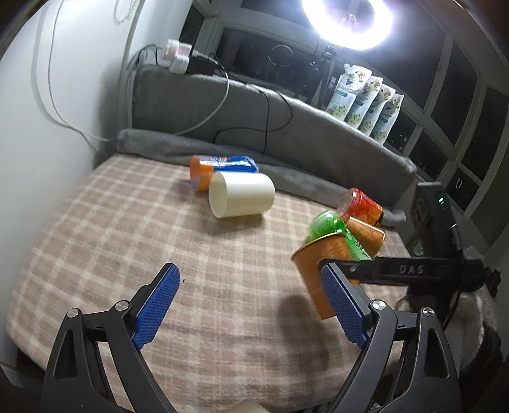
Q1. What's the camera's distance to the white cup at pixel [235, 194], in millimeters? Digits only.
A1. 281

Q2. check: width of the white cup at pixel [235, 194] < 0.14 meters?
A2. Yes

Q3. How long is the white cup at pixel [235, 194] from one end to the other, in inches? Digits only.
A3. 4.3

